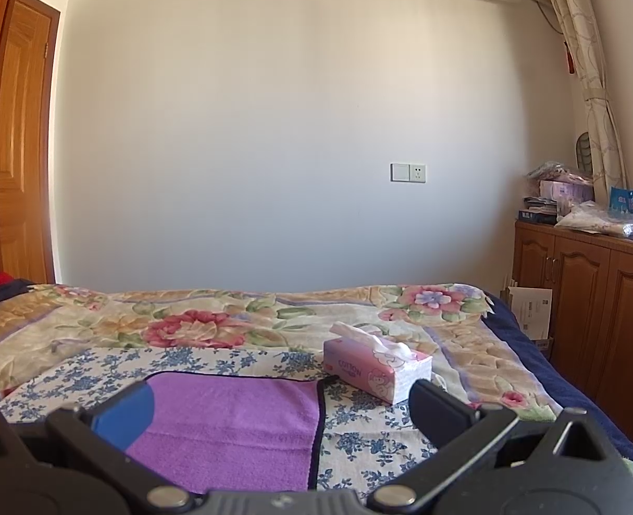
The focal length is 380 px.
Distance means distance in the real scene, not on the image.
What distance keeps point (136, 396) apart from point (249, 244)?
5.940 feet

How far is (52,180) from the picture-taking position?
1.833 metres

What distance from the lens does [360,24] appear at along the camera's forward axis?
1702 mm

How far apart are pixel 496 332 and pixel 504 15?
6.055 feet

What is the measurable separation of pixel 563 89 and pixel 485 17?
0.582 meters

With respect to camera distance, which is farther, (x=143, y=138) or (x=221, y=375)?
(x=143, y=138)

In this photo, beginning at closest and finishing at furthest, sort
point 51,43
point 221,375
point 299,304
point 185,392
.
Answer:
point 185,392 → point 221,375 → point 299,304 → point 51,43

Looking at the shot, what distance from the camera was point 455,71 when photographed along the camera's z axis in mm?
1732

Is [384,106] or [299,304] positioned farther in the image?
[384,106]

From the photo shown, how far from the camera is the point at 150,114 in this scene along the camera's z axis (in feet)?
5.865

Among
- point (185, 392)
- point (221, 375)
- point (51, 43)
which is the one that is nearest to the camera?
point (185, 392)

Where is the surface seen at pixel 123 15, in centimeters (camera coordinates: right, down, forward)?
(-105.3, -142.1, 168.7)

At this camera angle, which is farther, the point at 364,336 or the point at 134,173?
the point at 134,173

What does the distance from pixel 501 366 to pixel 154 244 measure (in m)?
1.740

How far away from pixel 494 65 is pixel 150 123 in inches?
72.13

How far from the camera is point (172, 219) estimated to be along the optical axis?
1.876 m

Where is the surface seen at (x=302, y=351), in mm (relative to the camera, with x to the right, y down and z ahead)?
(-25, 177, 719)

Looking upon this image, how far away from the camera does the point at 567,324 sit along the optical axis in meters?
1.320

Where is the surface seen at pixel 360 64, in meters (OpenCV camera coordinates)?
(0.231, -0.956, 1.740)

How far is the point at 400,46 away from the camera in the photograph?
171.9 centimetres

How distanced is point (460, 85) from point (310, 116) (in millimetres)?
791

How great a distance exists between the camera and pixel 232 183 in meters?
1.844

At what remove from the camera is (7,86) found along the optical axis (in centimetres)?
136.5
